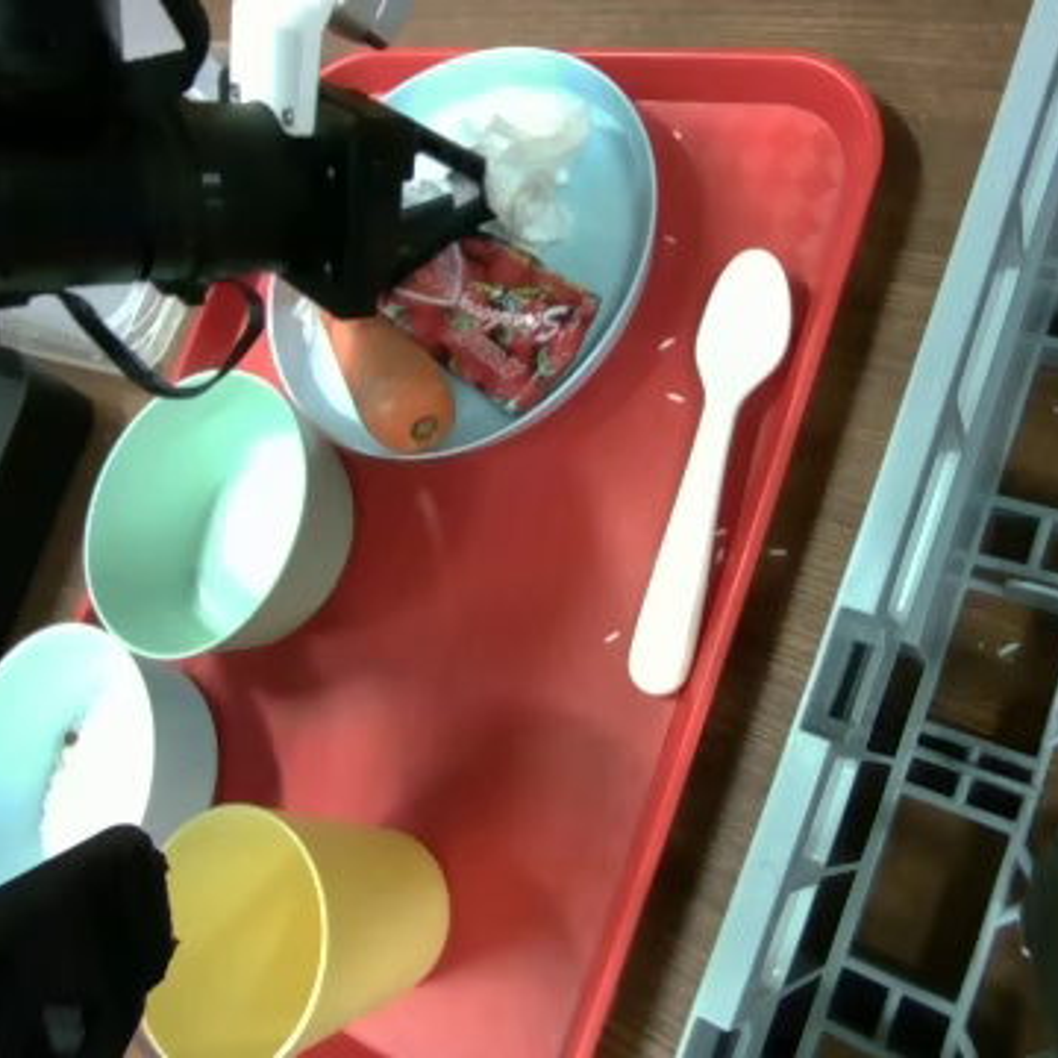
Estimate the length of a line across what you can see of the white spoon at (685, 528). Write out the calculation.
Real span ~ 15.8 cm
Edges: (638, 685), (768, 254)
Apparent span = sqrt((768 - 638)**2 + (685 - 254)**2) = 450 px
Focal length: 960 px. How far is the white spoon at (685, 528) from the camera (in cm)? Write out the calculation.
Depth = focal length * real span / apparent span = 960 * 15.8 / 450 = 33.7 cm
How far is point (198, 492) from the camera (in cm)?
42.6
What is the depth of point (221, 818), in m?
0.280
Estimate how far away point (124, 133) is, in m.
0.271
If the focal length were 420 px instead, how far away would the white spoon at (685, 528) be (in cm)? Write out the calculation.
Depth = focal length * real span / apparent span = 420 * 15.8 / 450 = 14.7 cm
